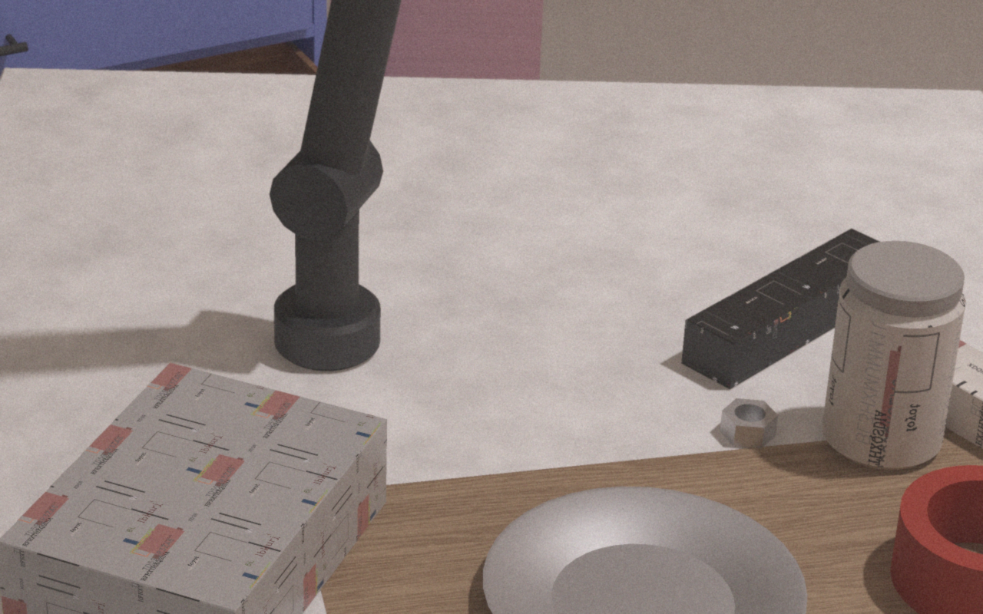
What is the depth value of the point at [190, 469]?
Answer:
Approximately 1.40 metres
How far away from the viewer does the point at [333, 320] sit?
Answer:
Approximately 1.60 metres
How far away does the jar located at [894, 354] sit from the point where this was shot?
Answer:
Approximately 1.48 metres
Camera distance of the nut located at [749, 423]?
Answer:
Approximately 1.55 metres
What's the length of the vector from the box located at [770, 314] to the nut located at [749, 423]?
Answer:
Approximately 0.11 metres
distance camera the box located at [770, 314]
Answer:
Approximately 1.62 metres
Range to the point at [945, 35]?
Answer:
Approximately 4.11 metres
